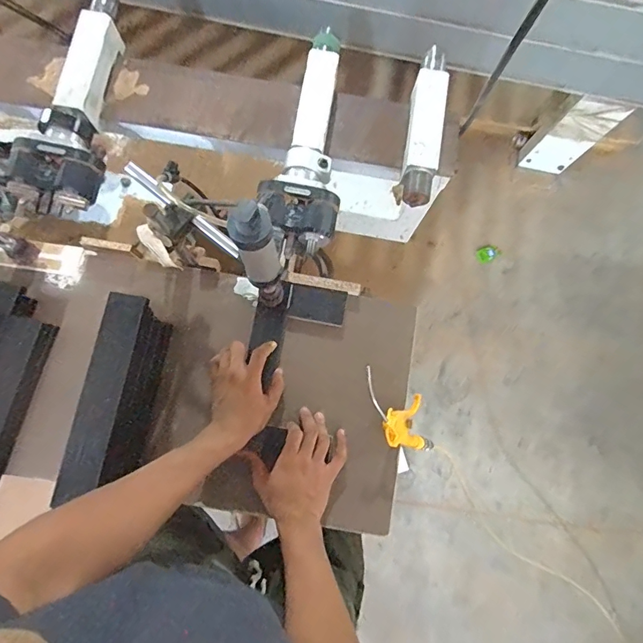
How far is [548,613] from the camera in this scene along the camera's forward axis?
1.44 meters

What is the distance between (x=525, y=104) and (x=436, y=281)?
0.70m

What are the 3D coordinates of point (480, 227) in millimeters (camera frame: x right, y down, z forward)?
(648, -383, 1714)

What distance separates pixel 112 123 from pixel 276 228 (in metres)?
0.41

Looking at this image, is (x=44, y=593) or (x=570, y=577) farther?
(x=570, y=577)

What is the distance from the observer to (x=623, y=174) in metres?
1.65

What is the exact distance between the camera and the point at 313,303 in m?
0.72

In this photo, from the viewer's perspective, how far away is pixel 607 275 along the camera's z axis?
5.485 feet

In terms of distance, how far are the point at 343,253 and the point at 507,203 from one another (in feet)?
2.41

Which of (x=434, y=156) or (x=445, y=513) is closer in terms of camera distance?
(x=434, y=156)

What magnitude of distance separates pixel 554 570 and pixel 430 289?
106.3cm

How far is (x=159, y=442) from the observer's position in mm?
677

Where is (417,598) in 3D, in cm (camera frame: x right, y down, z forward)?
(32.7, 94.9, 143.9)

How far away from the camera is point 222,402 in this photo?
2.073 feet

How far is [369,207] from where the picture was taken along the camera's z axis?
3.497 feet

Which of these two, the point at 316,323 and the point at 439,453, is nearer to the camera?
the point at 316,323

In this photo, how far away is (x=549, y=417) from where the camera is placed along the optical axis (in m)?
1.54

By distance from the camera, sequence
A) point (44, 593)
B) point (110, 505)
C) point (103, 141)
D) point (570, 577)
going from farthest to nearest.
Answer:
point (570, 577) → point (103, 141) → point (110, 505) → point (44, 593)

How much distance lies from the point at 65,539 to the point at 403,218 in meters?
0.93

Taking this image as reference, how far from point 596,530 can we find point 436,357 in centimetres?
79.9

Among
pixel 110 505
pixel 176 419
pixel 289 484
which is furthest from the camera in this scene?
pixel 176 419

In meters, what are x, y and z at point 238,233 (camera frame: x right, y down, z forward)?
(-0.092, -0.098, 0.465)

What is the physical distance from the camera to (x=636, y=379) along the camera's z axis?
1.68 m
